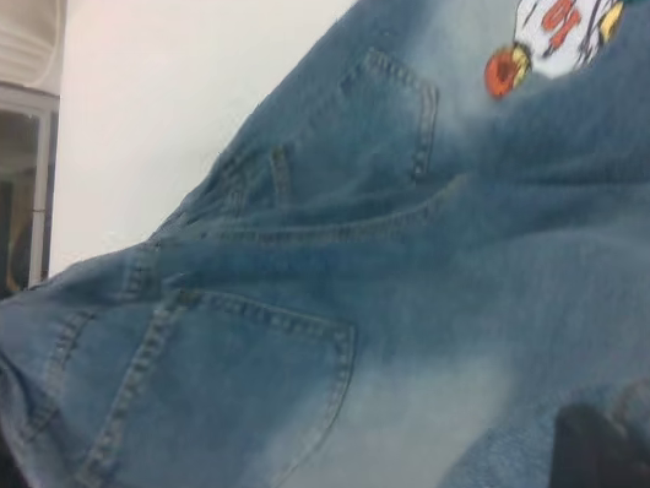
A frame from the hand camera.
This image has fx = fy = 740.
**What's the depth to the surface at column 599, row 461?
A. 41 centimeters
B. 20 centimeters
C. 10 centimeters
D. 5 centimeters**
C. 10 centimeters

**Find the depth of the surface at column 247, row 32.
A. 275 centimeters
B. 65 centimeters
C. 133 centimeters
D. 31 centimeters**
B. 65 centimeters

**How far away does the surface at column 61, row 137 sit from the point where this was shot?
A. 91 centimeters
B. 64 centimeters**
A. 91 centimeters

